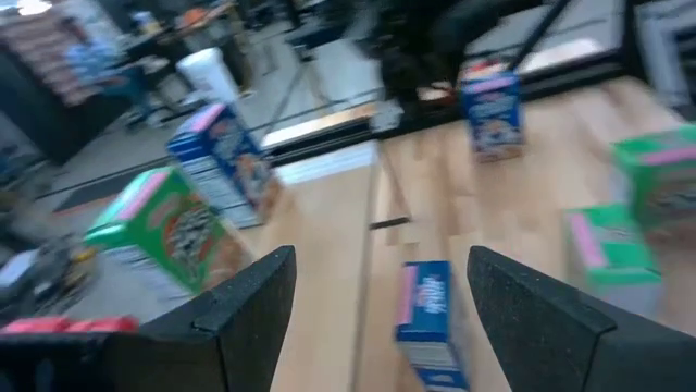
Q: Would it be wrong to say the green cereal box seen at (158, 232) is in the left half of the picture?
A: no
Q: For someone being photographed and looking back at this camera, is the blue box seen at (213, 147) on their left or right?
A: right
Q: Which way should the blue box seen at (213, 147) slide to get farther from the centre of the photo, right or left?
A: left
